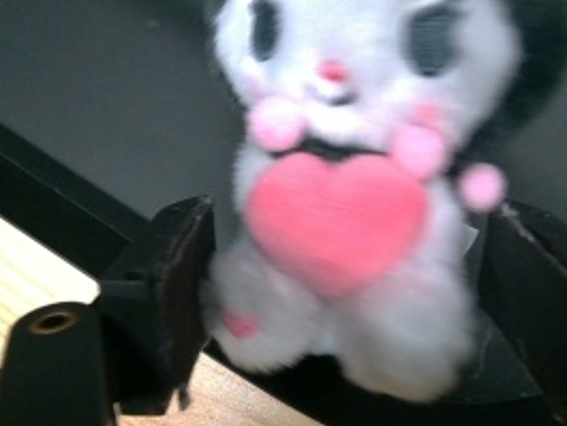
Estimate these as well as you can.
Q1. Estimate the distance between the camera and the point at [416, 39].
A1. Approximately 6.9 centimeters

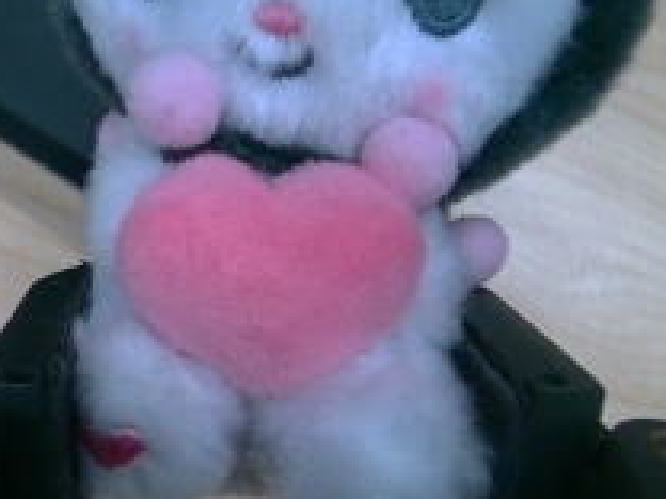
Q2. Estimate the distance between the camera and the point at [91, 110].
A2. Approximately 20.4 centimeters

